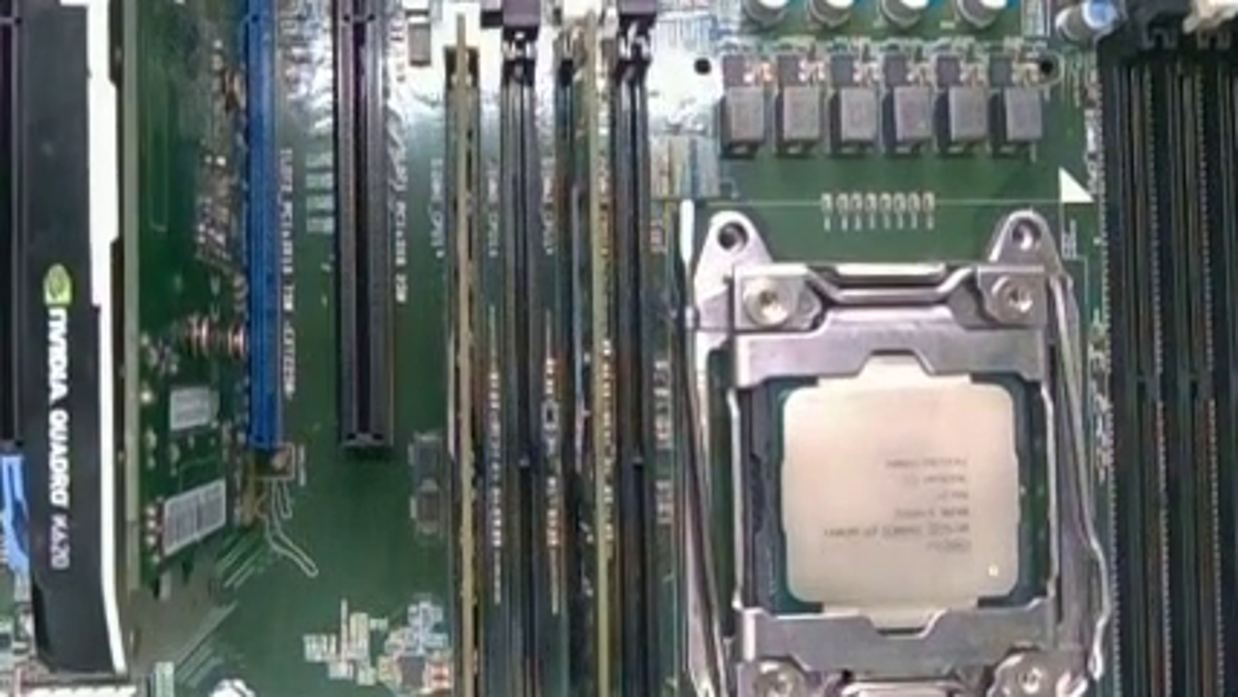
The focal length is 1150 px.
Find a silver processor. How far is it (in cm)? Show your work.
Pixel: (903, 493)
Edge pixels: (899, 360), (899, 626)
Apparent size = 626 − 360 = 266 px
Real size ≈ 4.8 cm
Depth = focal length × real size ÷ apparent size = 1150 × 4.8 ÷ 266 = 20.8 cm
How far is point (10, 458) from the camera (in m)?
0.191
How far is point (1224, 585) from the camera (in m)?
0.214
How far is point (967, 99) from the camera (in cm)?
20.9
